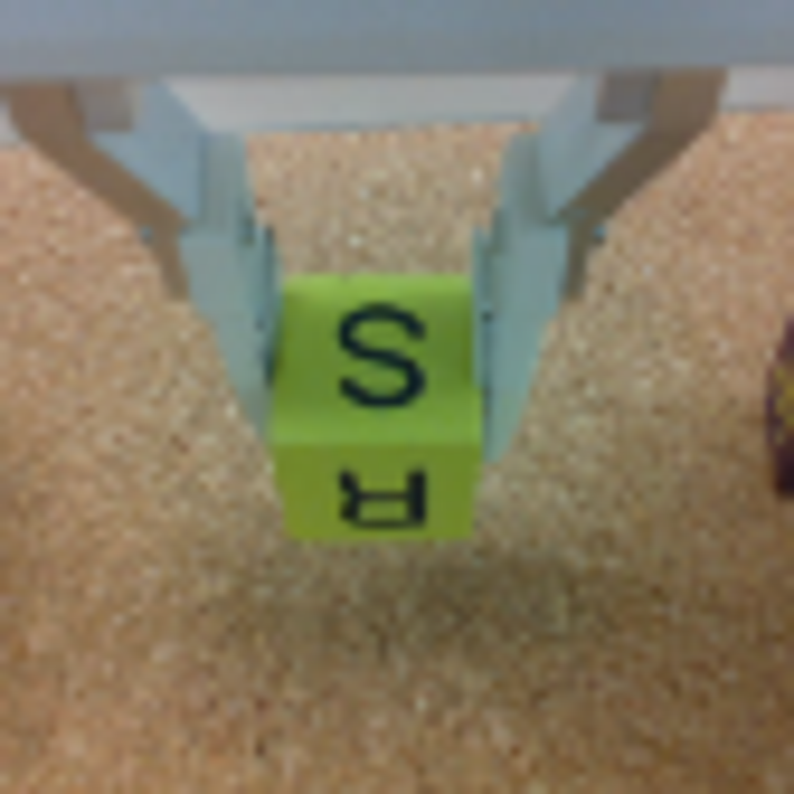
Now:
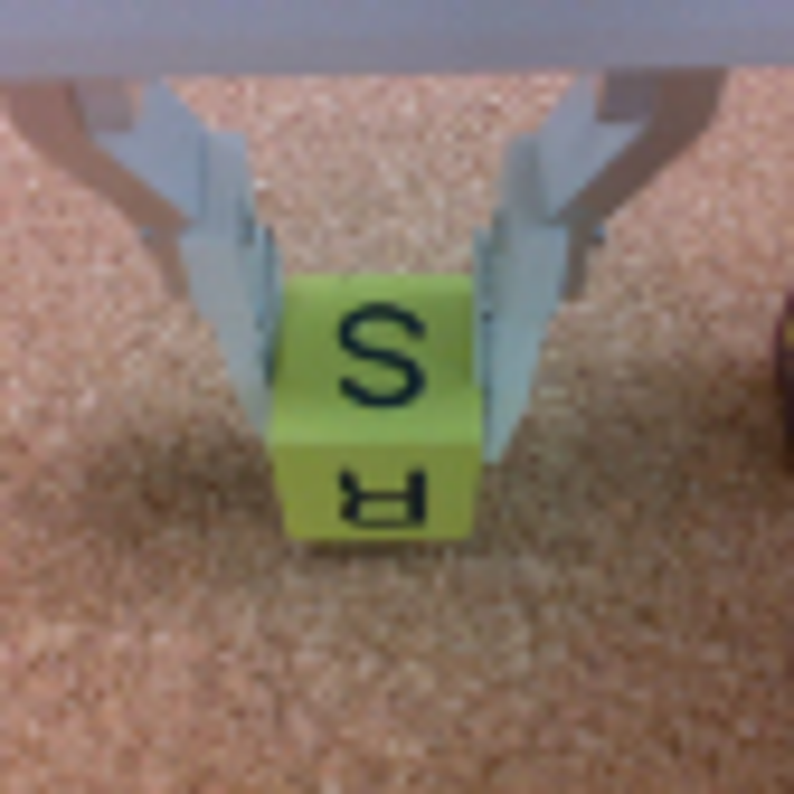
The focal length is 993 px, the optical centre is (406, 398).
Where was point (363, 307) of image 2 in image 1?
moved
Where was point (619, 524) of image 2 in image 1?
[634, 527]
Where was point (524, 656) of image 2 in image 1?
[558, 625]
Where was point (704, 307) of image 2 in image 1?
[710, 354]
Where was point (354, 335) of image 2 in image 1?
moved
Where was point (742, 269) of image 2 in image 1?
[743, 323]
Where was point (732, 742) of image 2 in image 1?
[715, 694]
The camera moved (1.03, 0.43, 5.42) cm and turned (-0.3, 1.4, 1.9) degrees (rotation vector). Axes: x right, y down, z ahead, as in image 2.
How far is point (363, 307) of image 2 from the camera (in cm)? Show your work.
Match in image 1: it moved, so can't triangulate
Estimated depth ≈ 17.9 cm
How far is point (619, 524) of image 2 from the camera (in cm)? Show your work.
Match in image 1: (634, 527)
Lens distortion: small
Corrected for the turn = (634, 527) rotated by (0.3, -1.4, -1.9) degrees = (612, 514)
Parallax in y = 514 − 524 = -10 px
Pixels from centre = 514 − 398 = 116 px
Depth = (focal length × move down − pixels from centre × move ahead) / parallax = (993 × 0.43 − 116 × 5.42) / (-10) = (426.99 − 628.72) / (-10) = -201.73 / (-10) = 20.2 cm
